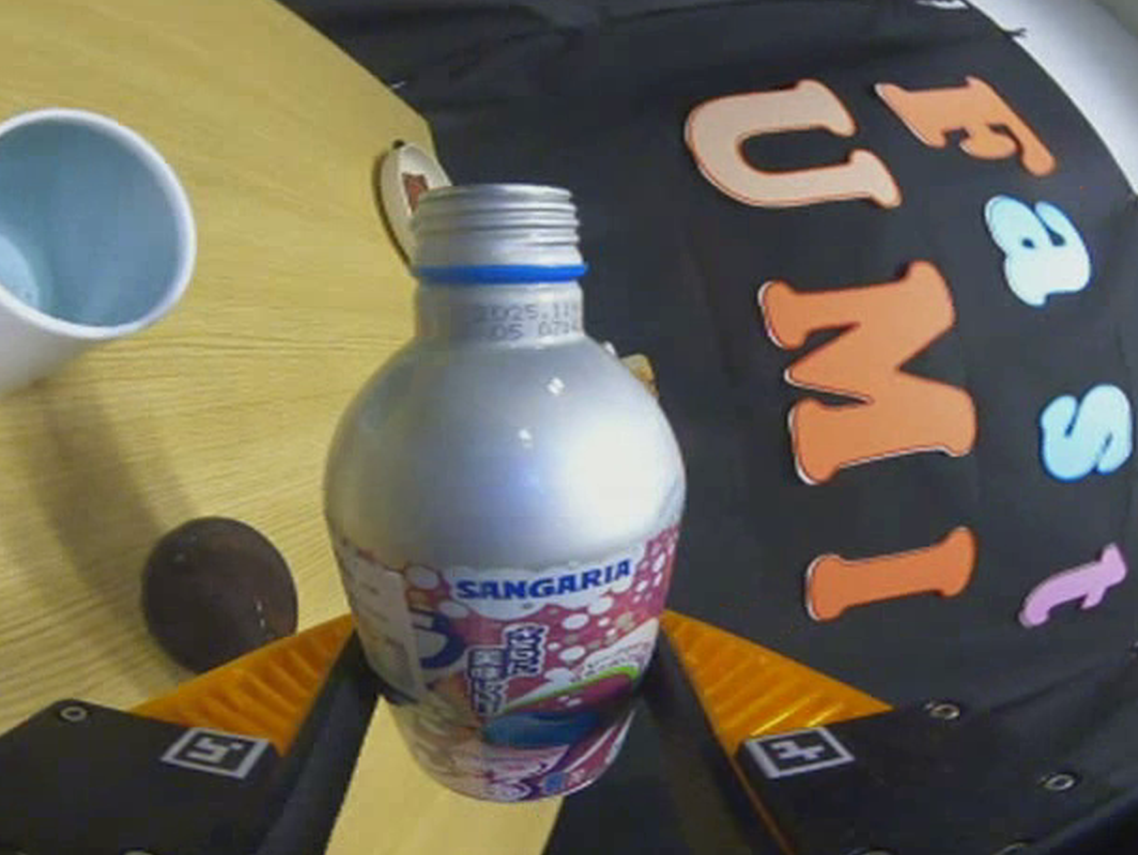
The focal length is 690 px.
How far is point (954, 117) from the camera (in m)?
0.817
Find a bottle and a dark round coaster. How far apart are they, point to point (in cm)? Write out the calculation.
Bottle: at (507, 478), depth ≈ 8.6 cm
Dark round coaster: at (216, 566), depth ≈ 27.2 cm
Gap in the image plane ≈ 15.8 cm
Depth gap = 27.2 − 8.6 = 18.6 cm
Distance = √(gap in the image plane² + depth gap²) = √(15.8² + 18.6²) = 24.4 cm
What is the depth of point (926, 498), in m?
0.790
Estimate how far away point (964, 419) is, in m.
0.782
